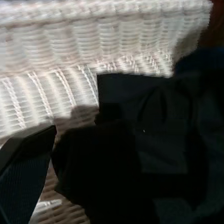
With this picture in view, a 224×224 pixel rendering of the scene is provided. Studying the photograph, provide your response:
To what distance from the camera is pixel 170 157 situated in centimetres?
15.2

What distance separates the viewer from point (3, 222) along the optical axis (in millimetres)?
64

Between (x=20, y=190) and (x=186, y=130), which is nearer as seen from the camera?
(x=20, y=190)

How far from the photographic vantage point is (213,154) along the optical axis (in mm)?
153

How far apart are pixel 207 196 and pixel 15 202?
0.434ft

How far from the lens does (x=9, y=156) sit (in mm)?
72

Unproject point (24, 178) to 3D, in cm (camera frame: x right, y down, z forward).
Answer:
(-3.4, 2.6, 7.8)

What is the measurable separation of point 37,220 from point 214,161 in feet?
0.49

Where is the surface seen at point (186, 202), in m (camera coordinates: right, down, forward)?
(0.055, 0.067, 0.144)

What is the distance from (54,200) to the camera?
0.546 feet

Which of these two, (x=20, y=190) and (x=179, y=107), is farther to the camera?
(x=179, y=107)

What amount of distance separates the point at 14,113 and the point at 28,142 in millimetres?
99

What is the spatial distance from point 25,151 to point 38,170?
0.050 ft

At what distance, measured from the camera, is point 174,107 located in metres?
0.17

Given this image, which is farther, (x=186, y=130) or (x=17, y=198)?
(x=186, y=130)

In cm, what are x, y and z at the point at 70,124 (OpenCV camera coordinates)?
(-3.7, 1.2, 17.9)

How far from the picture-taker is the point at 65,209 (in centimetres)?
16.6

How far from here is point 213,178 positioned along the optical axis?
0.484 feet

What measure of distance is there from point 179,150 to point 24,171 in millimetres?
117

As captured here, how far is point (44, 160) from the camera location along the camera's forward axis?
9.5cm
